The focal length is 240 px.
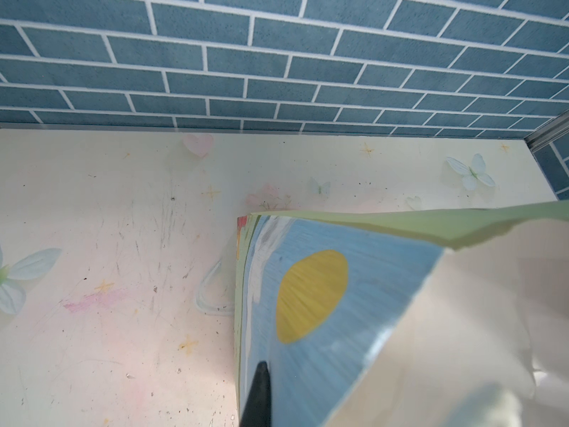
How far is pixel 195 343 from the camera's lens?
11.95 inches

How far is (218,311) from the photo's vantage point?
1.069ft

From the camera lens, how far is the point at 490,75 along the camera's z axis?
0.485 meters

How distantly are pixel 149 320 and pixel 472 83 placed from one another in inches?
26.37

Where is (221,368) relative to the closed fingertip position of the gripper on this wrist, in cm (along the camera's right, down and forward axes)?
(-7.8, 13.3, 20.9)

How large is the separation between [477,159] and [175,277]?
684mm

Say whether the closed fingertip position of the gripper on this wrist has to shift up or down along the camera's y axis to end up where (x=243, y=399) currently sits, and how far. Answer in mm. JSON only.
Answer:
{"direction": "down", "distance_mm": 35}

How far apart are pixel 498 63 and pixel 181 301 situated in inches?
25.21

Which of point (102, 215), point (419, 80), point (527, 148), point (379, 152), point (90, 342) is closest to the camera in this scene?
point (90, 342)

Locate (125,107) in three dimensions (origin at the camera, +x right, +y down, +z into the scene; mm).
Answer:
(-271, -166, 403)

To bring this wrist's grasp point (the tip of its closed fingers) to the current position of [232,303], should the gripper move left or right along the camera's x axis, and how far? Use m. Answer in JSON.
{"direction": "left", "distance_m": 0.070}

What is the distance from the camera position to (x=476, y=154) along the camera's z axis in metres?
0.598

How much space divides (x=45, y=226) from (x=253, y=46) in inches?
14.90

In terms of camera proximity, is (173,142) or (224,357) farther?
(173,142)

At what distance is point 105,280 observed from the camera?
1.010ft

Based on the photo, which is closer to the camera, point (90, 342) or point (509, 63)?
point (90, 342)

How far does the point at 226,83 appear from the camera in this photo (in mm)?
399

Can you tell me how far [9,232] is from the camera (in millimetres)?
303

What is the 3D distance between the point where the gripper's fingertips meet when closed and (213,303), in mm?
265

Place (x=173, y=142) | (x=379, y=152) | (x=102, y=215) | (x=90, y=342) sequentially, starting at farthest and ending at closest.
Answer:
(x=379, y=152) → (x=173, y=142) → (x=102, y=215) → (x=90, y=342)

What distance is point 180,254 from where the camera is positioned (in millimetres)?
345

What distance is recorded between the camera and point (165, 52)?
1.119 feet

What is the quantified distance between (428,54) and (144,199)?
1.643ft

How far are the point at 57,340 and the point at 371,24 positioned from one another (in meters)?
0.567

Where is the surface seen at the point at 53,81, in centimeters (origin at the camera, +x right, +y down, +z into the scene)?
(-33.7, -18.0, 34.4)

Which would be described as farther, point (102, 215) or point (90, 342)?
point (102, 215)

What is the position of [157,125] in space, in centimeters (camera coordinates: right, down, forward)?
(-23.8, -15.1, 44.5)
